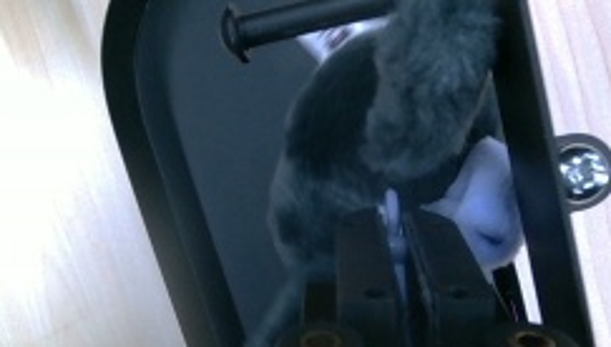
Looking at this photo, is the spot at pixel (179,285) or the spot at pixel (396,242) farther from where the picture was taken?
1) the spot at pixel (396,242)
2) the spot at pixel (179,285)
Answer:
2
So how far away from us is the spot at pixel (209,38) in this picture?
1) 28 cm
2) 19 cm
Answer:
1
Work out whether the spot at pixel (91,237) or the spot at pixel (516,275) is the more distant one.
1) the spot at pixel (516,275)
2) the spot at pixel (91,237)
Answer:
2
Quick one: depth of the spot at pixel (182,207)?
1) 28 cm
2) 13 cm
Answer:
1
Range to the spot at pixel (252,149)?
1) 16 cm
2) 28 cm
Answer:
2
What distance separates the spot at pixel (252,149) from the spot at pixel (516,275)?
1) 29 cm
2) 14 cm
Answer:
2
